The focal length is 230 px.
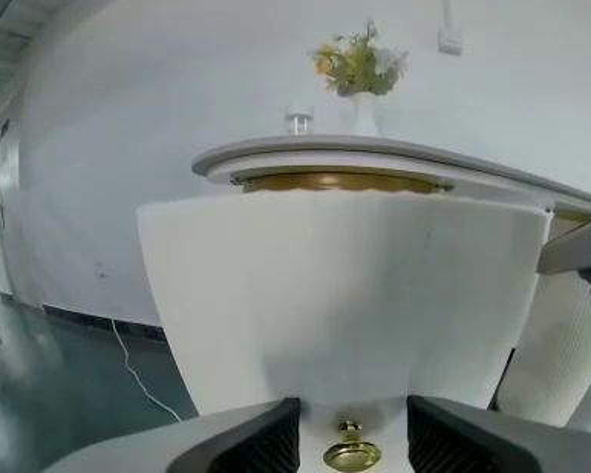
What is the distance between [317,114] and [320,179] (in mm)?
647

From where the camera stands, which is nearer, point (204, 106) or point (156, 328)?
point (204, 106)

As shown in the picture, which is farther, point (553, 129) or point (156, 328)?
point (156, 328)

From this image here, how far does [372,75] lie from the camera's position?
0.469 m

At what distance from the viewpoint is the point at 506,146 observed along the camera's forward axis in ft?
2.034

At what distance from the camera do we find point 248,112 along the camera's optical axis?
87.4 cm

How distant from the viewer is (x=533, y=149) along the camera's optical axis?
1.908 ft

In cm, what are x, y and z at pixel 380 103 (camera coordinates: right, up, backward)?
(27.0, 48.2, -74.2)

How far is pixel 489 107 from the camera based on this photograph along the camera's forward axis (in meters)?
0.625

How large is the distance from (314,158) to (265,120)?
0.713 meters

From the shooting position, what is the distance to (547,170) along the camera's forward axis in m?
0.567

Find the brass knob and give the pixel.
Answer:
(351, 456)

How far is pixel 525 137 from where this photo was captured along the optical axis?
0.587 metres

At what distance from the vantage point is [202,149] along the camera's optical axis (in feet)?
3.097

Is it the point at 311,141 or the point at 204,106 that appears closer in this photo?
the point at 311,141

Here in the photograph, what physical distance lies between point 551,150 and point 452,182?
87.2 cm

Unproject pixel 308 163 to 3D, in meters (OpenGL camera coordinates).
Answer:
(0.012, 0.082, -0.259)

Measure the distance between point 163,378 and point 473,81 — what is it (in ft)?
5.603
